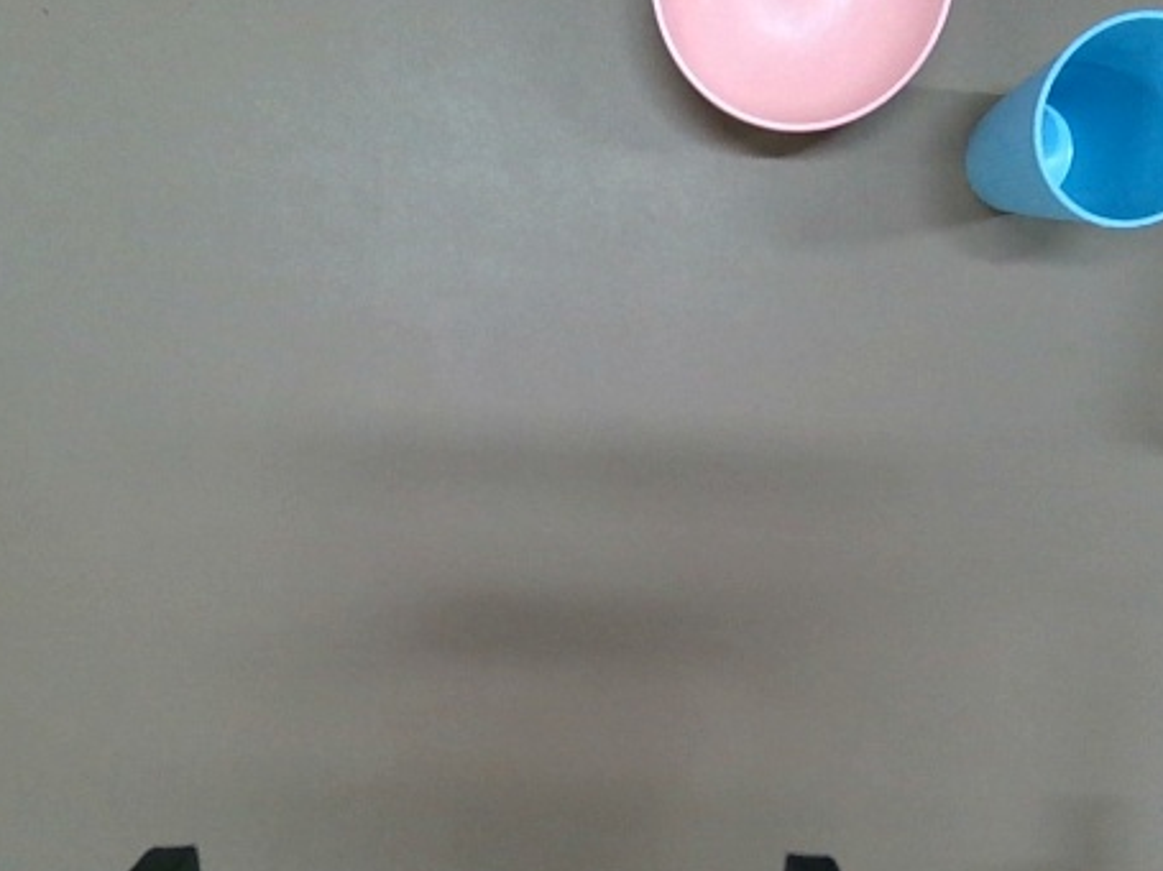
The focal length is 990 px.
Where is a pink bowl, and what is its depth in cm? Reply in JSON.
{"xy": [801, 1], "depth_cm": 47.2}
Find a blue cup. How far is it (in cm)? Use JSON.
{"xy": [1123, 123], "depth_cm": 45.9}
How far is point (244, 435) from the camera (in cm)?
53.0
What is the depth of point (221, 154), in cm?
49.9
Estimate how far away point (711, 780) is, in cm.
57.7
